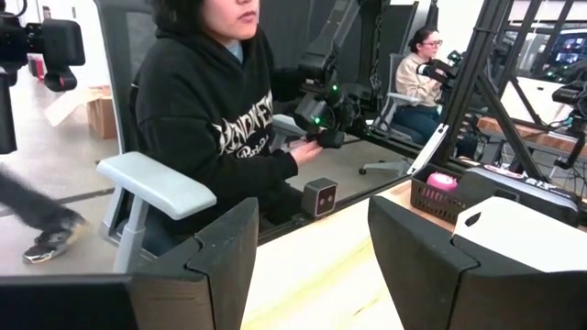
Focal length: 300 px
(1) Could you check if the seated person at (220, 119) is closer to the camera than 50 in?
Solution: Yes.
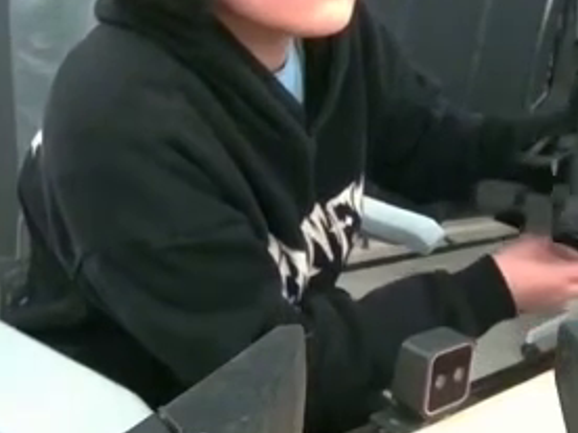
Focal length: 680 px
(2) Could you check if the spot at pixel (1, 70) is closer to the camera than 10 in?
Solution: No.
